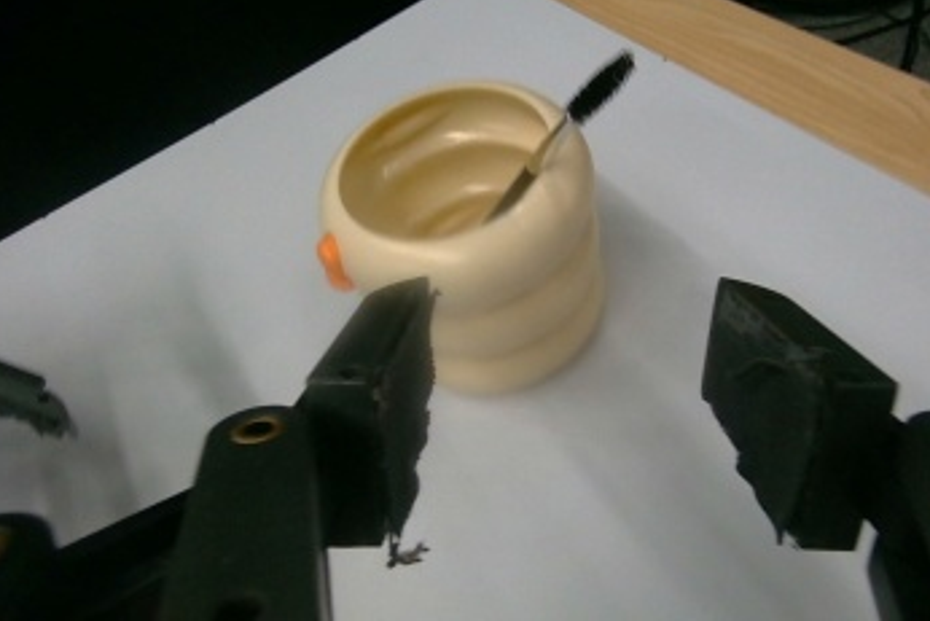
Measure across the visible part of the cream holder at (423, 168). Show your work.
True size ≈ 12.4 cm
Edges: (444, 85), (473, 391)
Size in pixels = sqrt((473 - 444)^2 + (391 - 85)^2) = 307 px
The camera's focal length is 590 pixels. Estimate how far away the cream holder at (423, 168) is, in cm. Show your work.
Depth = focal length * true size / size in pixels = 590 * 12.4 / 307 = 23.8 cm
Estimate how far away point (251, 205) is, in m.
0.362
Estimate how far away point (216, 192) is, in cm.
37.5
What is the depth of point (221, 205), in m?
0.367
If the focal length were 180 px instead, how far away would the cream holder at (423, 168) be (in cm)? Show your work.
Depth = focal length * true size / size in pixels = 180 * 12.4 / 307 = 7.3 cm
